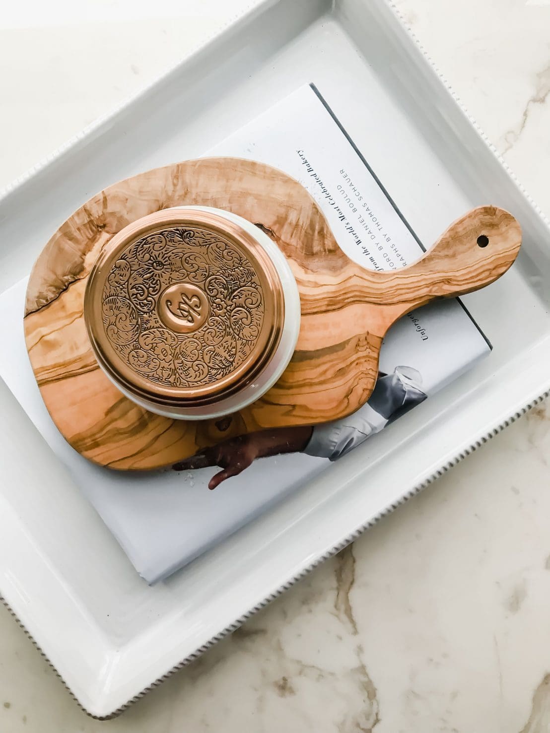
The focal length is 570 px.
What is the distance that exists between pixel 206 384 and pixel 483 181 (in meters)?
0.33

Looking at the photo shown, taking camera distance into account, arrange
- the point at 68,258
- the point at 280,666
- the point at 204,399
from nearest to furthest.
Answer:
the point at 204,399 → the point at 68,258 → the point at 280,666

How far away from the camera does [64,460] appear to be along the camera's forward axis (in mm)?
500

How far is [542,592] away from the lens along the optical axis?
1.91 feet

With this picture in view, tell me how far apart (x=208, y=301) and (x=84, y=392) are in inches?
5.8

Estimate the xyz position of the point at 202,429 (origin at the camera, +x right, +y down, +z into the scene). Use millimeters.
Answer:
(-60, 52, 472)

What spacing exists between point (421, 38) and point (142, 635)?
65cm

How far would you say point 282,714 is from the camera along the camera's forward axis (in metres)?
0.58

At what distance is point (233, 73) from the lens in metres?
0.55

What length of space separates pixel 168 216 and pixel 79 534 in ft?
1.03

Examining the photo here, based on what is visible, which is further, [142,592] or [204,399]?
[142,592]

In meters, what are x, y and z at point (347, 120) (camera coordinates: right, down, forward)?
(0.07, -0.23, 0.54)

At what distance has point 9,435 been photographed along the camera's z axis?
54 centimetres

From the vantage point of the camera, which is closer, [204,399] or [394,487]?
[204,399]

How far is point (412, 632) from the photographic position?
58cm

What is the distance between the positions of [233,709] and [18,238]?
52 centimetres

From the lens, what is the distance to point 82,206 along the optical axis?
1.57ft

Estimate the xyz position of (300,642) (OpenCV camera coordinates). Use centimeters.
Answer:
(3, 28, 58)

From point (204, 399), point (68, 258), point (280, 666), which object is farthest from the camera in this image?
point (280, 666)

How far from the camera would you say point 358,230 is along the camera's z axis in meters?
0.52

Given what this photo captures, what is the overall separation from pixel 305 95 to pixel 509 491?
436 millimetres

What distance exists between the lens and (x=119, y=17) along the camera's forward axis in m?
0.59
